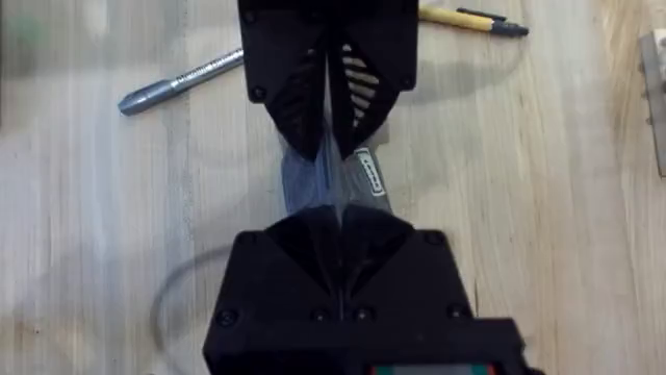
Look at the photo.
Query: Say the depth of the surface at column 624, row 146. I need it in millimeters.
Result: 333 millimeters
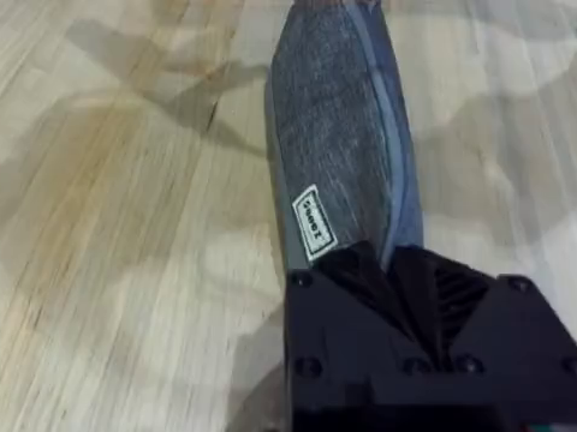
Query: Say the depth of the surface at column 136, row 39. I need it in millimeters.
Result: 342 millimeters
